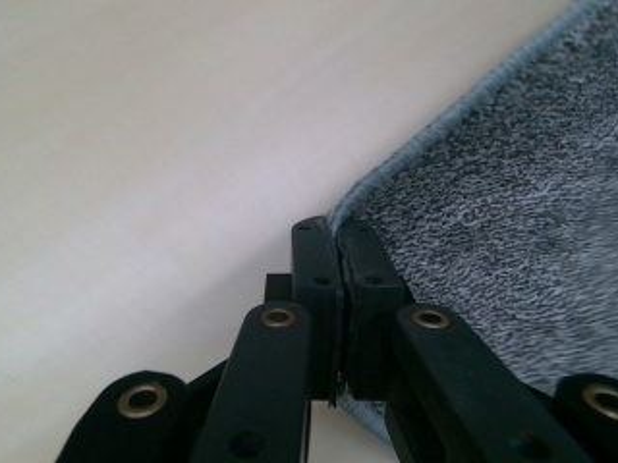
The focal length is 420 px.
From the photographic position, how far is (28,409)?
0.15 meters

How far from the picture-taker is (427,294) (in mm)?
166

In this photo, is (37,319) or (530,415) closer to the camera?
(530,415)

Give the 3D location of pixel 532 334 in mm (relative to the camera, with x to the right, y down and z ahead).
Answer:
(87, 41, 167)

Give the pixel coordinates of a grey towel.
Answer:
(551, 203)

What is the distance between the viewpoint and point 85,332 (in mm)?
165

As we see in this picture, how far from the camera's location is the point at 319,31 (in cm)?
22.0

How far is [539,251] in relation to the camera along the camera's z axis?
0.17m

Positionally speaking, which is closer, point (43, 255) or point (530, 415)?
point (530, 415)

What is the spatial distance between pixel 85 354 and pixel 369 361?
0.13 meters

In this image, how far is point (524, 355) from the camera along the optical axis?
0.17m

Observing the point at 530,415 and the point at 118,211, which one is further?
the point at 118,211

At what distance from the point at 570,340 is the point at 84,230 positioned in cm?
20.7

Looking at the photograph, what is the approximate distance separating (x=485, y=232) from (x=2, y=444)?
20.2 centimetres

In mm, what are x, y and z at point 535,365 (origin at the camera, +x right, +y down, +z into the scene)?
(88, 52, 164)

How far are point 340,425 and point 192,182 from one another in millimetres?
121

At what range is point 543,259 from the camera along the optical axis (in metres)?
0.17

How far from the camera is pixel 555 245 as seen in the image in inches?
6.88
